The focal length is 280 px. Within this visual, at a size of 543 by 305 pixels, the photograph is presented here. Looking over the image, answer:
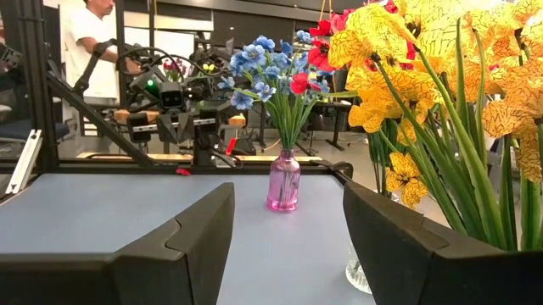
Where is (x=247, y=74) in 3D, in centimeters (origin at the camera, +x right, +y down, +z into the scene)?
(-3.8, -12.2, 44.0)

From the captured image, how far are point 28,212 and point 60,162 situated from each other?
0.239 meters

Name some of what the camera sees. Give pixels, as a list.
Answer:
- person (89, 42)

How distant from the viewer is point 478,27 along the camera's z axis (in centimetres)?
13.8

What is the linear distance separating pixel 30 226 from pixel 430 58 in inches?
23.07

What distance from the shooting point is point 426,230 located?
6.9 centimetres

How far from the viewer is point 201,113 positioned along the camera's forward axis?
62.1 cm

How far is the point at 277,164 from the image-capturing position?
0.559m

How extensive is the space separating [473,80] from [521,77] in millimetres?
18

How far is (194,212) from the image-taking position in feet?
0.254

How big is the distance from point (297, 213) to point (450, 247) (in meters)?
0.515

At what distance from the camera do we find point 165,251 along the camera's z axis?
0.057 m

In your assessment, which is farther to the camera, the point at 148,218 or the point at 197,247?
the point at 148,218

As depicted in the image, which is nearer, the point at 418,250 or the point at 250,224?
the point at 418,250

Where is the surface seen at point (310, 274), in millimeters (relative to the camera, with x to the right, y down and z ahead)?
(56, 175, 386)

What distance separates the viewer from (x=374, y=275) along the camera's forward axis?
8.5 cm

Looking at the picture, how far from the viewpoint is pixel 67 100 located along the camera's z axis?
2.097 ft

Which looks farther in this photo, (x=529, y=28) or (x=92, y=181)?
(x=92, y=181)
